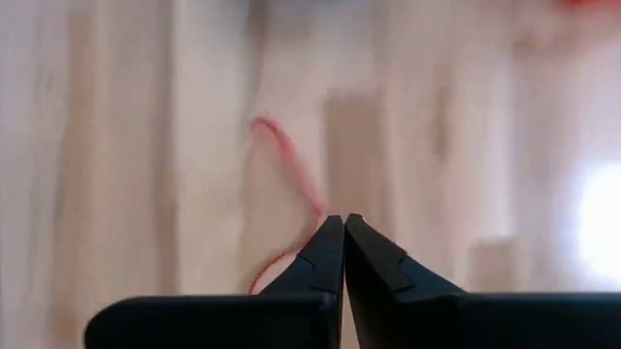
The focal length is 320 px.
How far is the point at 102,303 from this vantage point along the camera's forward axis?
17.5cm

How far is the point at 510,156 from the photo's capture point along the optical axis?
0.214 m

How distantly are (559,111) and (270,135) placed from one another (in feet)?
0.664

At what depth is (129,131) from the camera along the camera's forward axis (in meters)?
0.178

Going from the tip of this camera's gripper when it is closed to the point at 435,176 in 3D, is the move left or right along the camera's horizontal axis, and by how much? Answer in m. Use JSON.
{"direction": "right", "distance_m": 0.067}

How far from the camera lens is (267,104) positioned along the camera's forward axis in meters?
0.190

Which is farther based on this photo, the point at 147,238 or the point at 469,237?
the point at 469,237

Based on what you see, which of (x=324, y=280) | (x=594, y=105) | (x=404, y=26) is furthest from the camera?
(x=594, y=105)

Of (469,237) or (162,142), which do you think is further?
(469,237)

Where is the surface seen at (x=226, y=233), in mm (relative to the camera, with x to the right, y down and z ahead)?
(-53, 35, 186)

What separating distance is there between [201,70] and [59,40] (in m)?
0.077

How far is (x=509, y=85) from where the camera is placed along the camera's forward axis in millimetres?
214

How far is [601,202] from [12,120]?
1.237 ft

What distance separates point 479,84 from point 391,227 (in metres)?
0.113

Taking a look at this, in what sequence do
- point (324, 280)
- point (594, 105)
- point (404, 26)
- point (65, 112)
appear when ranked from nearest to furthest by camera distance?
point (324, 280) < point (65, 112) < point (404, 26) < point (594, 105)

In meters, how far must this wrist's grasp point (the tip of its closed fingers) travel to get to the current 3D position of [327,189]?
0.086

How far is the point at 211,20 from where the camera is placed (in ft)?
0.608

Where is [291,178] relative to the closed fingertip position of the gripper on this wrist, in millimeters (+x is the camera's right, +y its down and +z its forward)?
(-26, -16, 83)

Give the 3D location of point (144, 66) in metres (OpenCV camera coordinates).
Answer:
(-0.099, -0.062, 0.180)

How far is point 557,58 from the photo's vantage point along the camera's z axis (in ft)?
0.723

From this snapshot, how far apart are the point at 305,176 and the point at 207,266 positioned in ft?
0.256

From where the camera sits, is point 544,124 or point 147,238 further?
point 544,124

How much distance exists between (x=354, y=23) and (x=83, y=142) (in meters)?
0.174

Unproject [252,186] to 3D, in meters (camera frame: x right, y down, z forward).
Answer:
(-0.038, 0.007, 0.188)

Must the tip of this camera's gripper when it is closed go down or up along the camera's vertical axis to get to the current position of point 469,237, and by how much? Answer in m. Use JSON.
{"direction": "down", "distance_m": 0.023}

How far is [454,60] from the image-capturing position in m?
0.209

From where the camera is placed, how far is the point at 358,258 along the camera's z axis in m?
0.079
